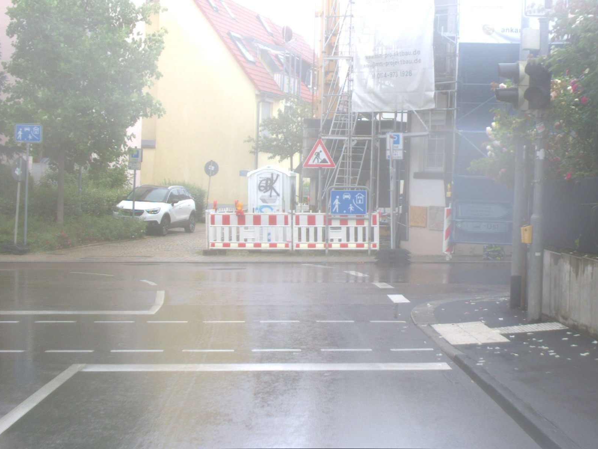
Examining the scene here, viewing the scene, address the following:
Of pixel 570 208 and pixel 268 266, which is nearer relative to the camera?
pixel 570 208

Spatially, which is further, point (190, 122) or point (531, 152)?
point (190, 122)

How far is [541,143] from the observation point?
15.9m

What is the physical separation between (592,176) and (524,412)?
560cm

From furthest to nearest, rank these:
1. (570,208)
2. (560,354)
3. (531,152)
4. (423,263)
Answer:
(423,263), (531,152), (570,208), (560,354)

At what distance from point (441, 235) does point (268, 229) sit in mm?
4315

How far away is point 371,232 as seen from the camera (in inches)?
1449

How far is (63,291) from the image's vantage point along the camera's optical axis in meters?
37.7

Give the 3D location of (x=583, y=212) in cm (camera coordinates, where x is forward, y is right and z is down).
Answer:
(1415, 316, -13)

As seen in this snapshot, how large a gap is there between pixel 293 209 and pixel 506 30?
7.19 m

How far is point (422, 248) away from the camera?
106 ft

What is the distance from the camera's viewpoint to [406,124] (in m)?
32.2

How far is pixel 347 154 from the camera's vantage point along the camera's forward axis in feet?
118

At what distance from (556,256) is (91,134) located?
981 inches

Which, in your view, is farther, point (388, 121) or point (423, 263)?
point (388, 121)

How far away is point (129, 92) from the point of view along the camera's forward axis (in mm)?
34436

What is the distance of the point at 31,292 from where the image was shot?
33.4 meters

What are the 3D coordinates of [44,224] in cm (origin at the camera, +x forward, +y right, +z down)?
(3435, -680, 0)

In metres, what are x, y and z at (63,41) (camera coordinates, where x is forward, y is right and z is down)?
(35.55, -6.51, -5.03)

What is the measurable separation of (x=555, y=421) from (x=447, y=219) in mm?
23128

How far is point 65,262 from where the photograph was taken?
30.8 meters

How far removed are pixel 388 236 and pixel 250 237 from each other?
467cm

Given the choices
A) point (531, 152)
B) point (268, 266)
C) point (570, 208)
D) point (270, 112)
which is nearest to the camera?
point (570, 208)
